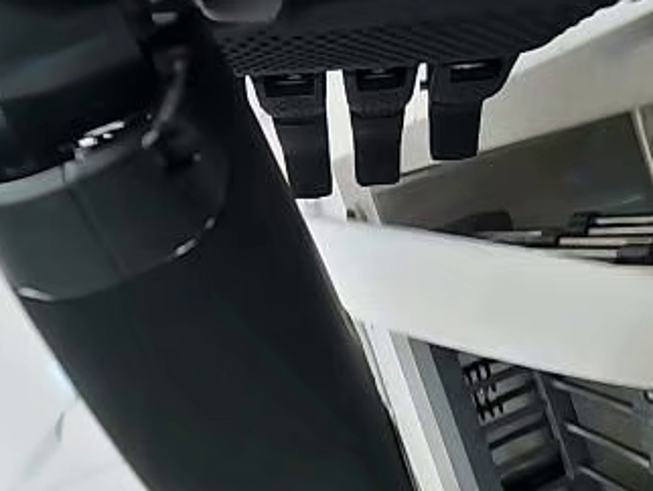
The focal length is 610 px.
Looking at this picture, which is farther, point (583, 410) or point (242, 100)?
point (583, 410)

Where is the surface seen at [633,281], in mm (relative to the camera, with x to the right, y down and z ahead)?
(80, 9, 164)

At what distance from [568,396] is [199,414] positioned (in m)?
0.356

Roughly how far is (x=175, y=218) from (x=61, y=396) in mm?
470

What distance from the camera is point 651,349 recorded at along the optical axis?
16.9 centimetres

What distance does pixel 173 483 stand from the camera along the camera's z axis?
0.252 ft

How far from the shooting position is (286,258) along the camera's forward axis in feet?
0.235

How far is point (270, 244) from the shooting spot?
0.070m

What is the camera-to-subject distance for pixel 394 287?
0.183 metres

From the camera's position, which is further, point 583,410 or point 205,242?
point 583,410

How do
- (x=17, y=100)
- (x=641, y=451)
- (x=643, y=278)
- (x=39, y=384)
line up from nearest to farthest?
(x=17, y=100), (x=643, y=278), (x=641, y=451), (x=39, y=384)

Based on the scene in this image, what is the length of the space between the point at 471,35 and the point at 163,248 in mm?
49

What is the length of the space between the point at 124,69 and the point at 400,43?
40 mm

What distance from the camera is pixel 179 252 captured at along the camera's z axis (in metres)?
0.063

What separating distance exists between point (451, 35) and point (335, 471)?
0.060 m

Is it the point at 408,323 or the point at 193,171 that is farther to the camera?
the point at 408,323

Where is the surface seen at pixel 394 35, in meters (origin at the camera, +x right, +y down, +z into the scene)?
(0.009, -0.028, 0.080)

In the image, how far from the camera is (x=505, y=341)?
0.571 ft

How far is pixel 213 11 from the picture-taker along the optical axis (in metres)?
0.061

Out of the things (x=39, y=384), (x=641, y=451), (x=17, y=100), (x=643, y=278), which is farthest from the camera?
(x=39, y=384)

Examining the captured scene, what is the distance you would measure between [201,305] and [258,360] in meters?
0.010

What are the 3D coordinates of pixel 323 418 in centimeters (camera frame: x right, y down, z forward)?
(0.0, 2.2, 7.8)

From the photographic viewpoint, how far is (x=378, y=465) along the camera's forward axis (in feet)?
0.284
